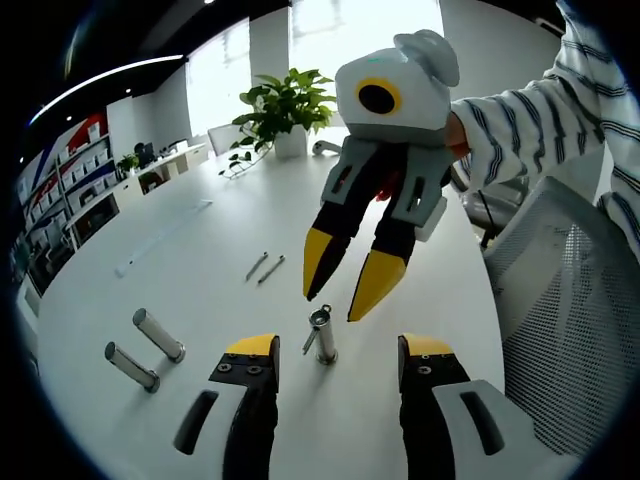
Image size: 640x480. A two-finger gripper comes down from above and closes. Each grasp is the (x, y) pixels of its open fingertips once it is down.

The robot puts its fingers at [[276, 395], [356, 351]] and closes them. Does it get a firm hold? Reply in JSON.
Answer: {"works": false, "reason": "misses"}

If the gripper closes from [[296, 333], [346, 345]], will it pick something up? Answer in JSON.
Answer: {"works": true}

